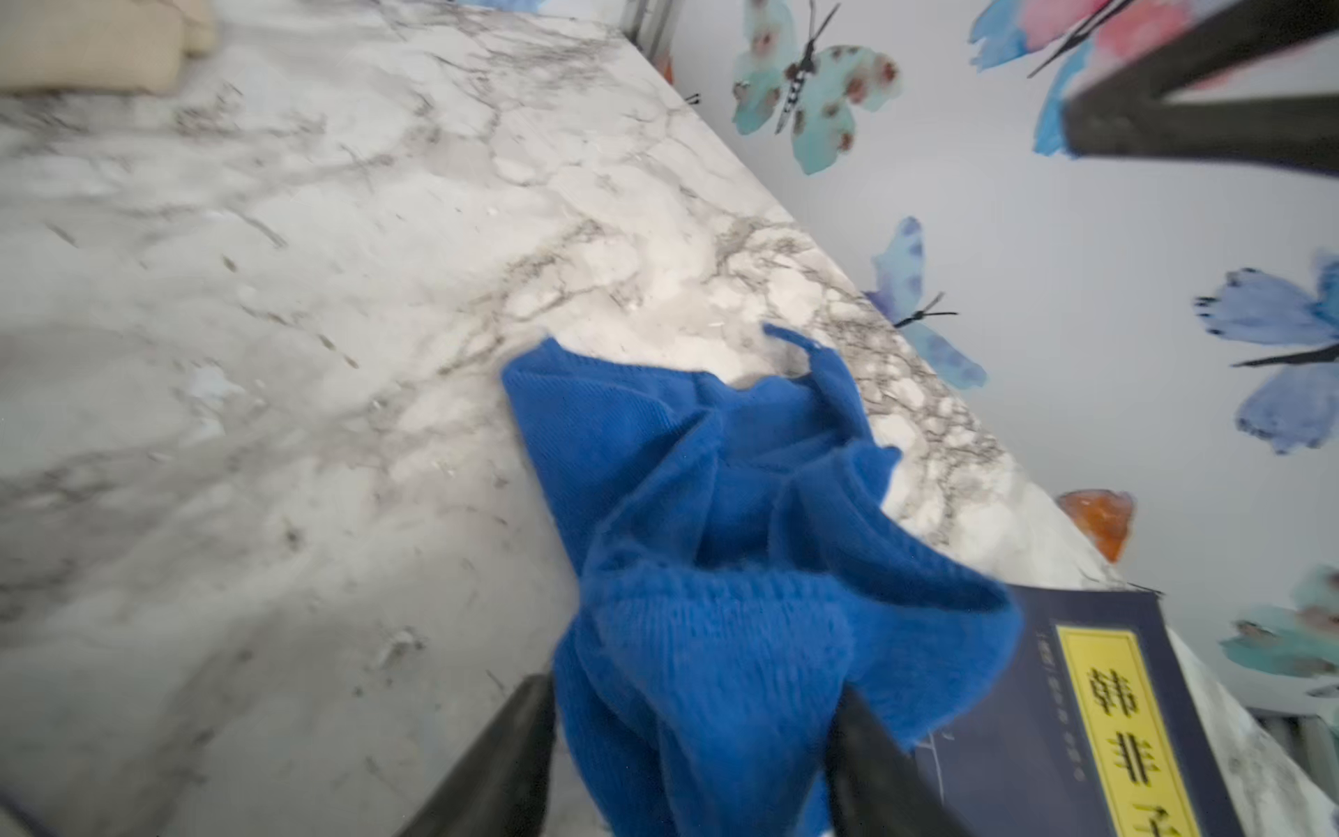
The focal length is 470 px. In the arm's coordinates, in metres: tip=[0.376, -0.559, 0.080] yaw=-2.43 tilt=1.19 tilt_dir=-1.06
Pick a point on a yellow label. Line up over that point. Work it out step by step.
Yellow label: pixel (1094, 722)
Where the gripper would land: (587, 731)
Error right in the picture: about 0.208 m
Error up in the picture: about 0.013 m
Picture right, in the arm's axes = (cos(yaw), sin(yaw)) = (cos(-2.43), sin(-2.43)) = (-0.757, -0.653)
Picture up, in the arm's axes = (-sin(yaw), cos(yaw)) = (0.653, -0.757)
Move = error right * picture right + error up * picture up = 0.208 * (-0.757, -0.653) + 0.013 * (0.653, -0.757) = (-0.149, -0.146) m
Goal = tip + move = (0.376, -0.559) + (-0.149, -0.146) = (0.227, -0.705) m
Distance to move = sqrt((-0.149)^2 + (-0.146)^2) = 0.209 m
Lined up already (within 0.02 m)? 0.209 >= 0.02, so no
